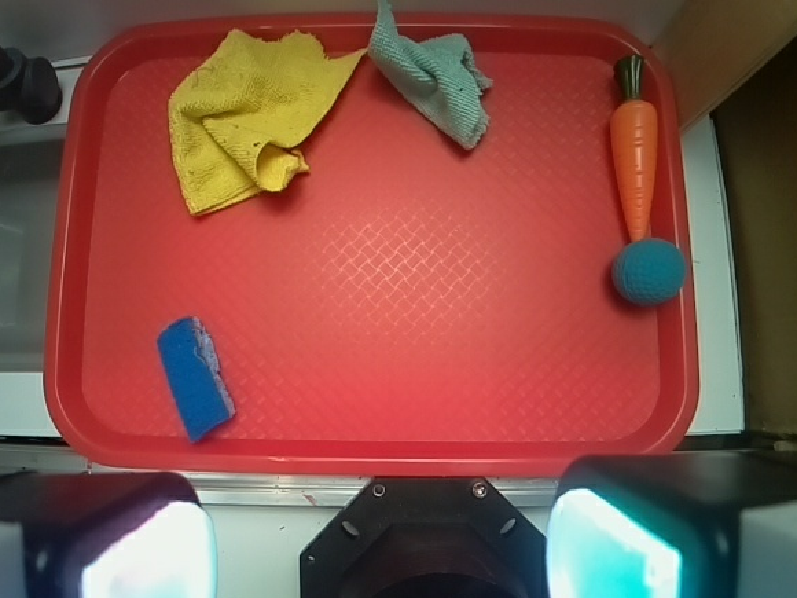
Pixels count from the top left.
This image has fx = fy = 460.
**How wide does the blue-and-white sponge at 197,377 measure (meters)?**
0.033 meters

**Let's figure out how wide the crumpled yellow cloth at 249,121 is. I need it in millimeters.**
91 millimeters

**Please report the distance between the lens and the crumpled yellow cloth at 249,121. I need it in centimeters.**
30.0 centimeters

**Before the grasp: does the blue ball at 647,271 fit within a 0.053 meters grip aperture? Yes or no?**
yes

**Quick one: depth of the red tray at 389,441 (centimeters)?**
29.0 centimeters

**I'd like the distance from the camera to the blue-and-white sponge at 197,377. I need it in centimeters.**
28.0 centimeters

